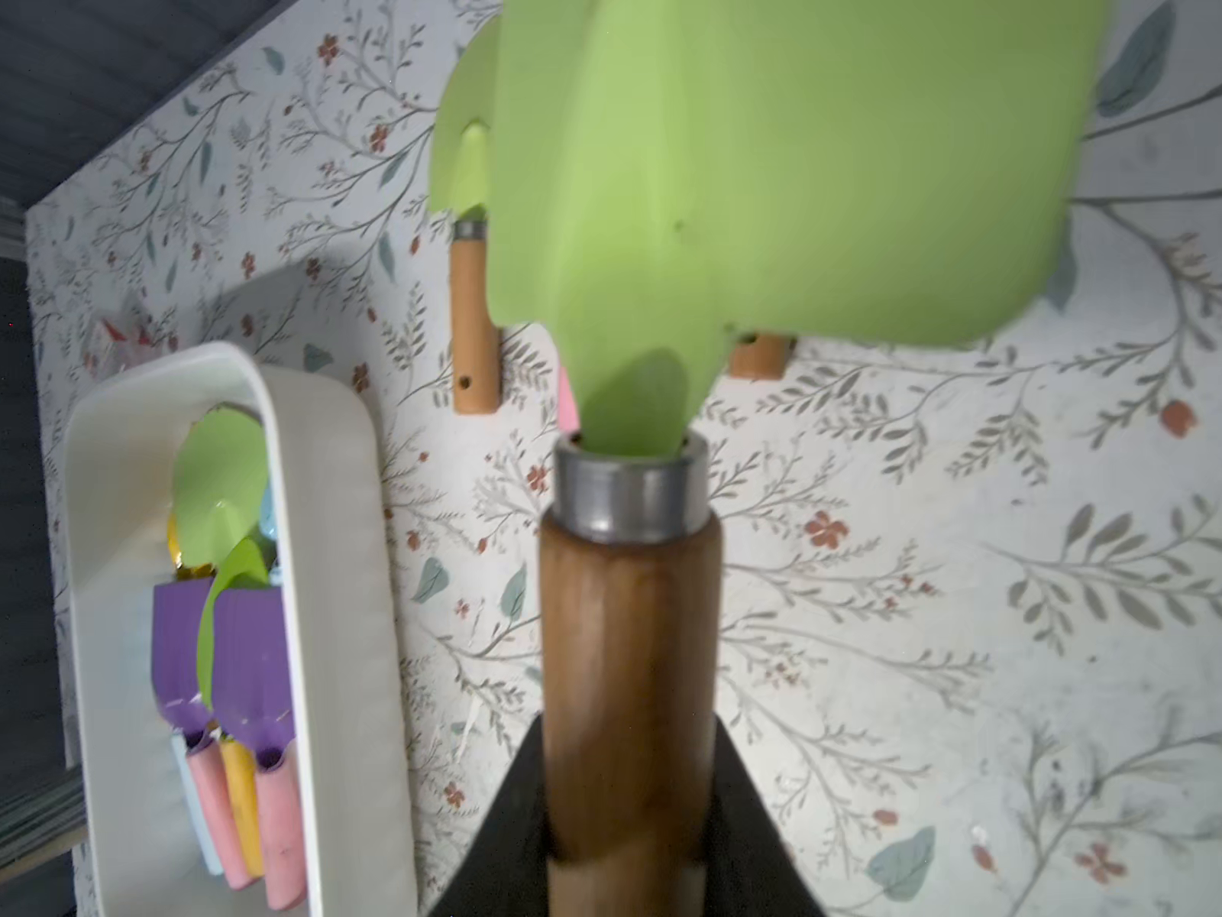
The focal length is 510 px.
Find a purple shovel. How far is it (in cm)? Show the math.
Pixel: (175, 597)
Edges: (174, 582), (211, 841)
Size in pixels = sqrt((211 - 174)**2 + (841 - 582)**2) = 262 px
Actual size ~ 16.4 cm
Distance from the camera = focal length * actual size / size in pixels = 510 * 16.4 / 262 = 31.9 cm
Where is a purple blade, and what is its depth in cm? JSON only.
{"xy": [251, 654], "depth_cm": 30.1}
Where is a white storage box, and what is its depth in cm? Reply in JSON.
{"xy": [134, 418], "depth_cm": 34.6}
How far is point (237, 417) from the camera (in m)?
0.346
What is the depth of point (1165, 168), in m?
0.155
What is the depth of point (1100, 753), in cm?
16.6
